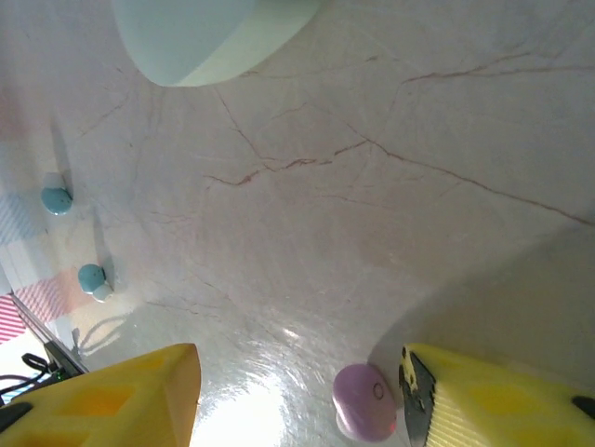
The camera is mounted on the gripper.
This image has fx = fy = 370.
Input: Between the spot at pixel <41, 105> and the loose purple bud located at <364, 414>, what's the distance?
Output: roughly 24.6 cm
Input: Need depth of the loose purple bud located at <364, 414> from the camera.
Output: roughly 10.0 cm
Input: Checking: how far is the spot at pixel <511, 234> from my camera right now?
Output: roughly 7.1 cm
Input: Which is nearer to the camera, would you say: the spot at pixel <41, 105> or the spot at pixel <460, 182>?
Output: the spot at pixel <460, 182>
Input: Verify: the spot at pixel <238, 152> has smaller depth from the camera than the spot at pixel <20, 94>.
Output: yes
